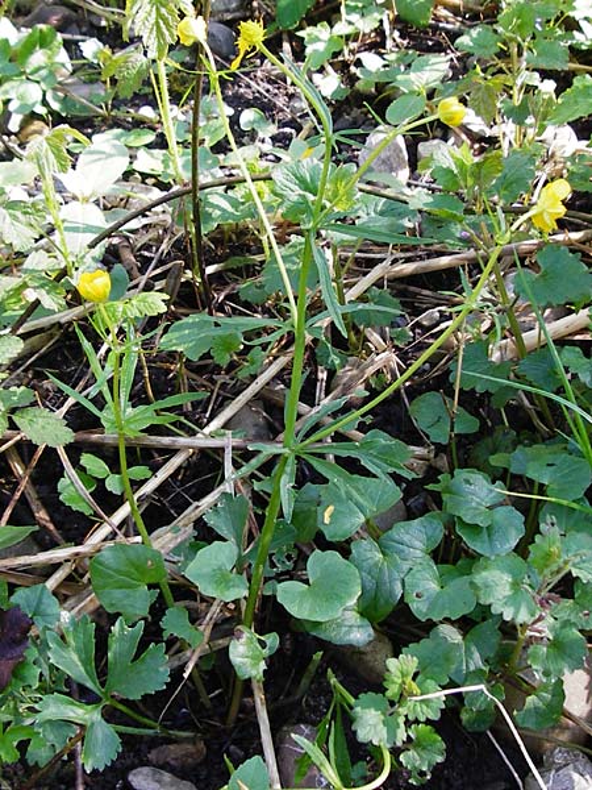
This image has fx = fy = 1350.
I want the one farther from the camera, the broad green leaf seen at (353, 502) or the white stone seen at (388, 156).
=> The white stone
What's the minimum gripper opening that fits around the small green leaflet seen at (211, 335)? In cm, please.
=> 2.0 cm
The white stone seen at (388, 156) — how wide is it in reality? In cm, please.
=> 2.5 cm
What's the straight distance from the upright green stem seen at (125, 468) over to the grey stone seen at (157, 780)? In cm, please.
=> 12.0 cm
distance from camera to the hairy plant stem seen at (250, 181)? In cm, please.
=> 49.3 cm
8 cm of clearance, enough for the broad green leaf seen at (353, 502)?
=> Yes
